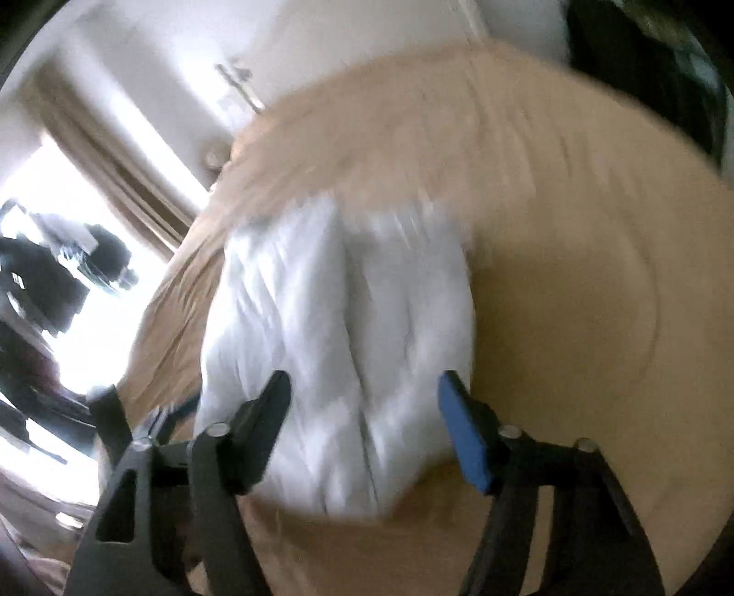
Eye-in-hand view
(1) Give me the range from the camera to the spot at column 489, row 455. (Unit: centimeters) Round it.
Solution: 7 centimeters
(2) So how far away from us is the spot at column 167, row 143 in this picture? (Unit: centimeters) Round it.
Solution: 127 centimeters
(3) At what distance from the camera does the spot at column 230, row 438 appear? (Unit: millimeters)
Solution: 70 millimeters
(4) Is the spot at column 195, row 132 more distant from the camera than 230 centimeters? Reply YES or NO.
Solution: NO
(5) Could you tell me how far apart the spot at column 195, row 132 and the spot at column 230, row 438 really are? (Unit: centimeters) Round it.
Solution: 207 centimeters
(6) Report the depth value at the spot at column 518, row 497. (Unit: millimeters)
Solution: 48 millimeters
